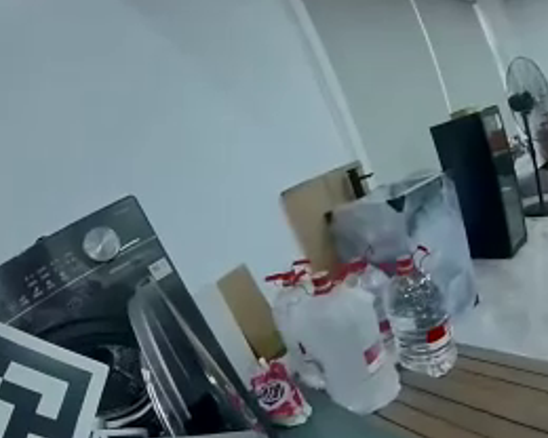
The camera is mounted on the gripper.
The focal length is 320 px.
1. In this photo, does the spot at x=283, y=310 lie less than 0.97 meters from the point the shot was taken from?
nope
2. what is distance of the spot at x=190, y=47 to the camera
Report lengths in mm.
Depth: 1606 millimeters.
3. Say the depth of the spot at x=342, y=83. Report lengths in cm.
225.7 centimeters or so.
